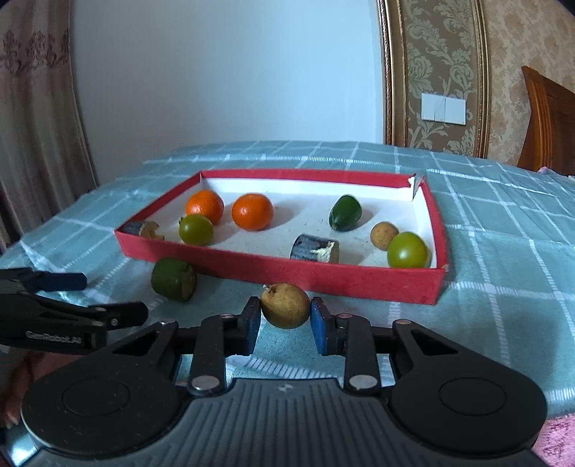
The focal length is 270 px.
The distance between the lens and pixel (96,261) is 10 inches.
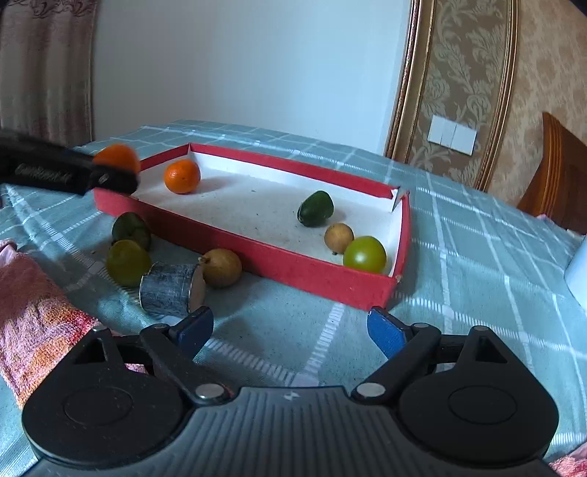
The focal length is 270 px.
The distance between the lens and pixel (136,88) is 33 inches.
